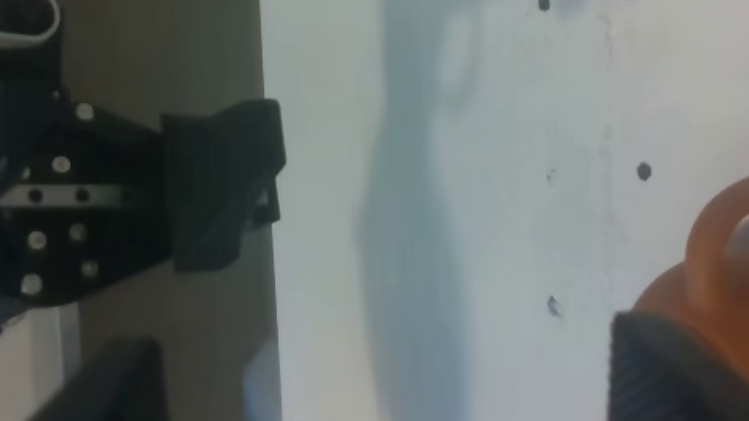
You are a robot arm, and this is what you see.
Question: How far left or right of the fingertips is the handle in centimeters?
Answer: 10.6 cm right

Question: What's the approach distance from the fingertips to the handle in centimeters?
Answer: 14.9 cm

